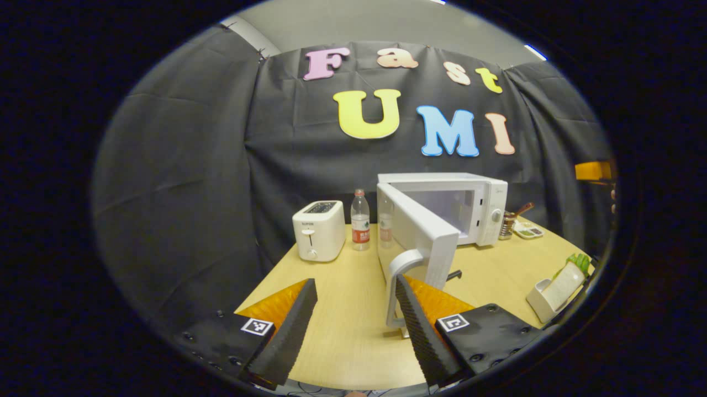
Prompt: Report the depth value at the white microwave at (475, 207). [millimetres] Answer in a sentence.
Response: The white microwave at (475, 207) appears at a camera distance of 488mm.

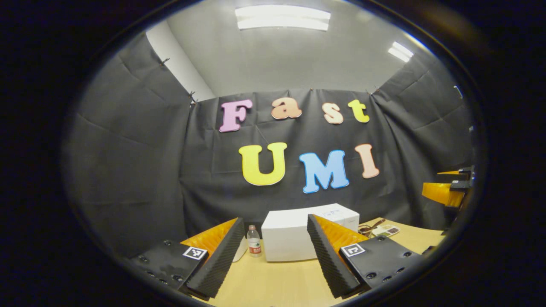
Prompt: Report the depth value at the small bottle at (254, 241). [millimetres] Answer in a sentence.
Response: The small bottle at (254, 241) appears at a camera distance of 570mm.

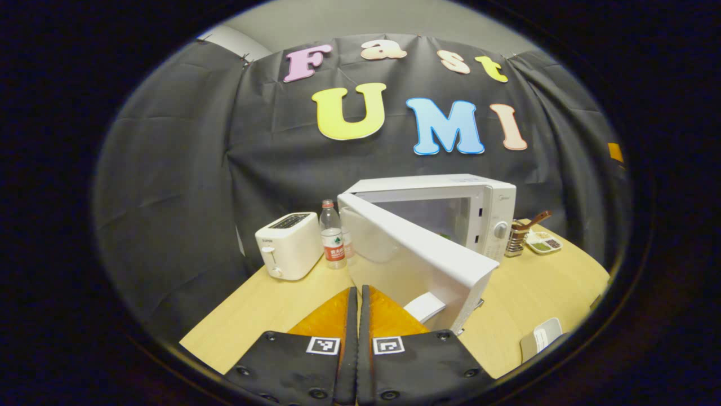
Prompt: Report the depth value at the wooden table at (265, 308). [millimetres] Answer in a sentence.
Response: The wooden table at (265, 308) appears at a camera distance of 343mm.

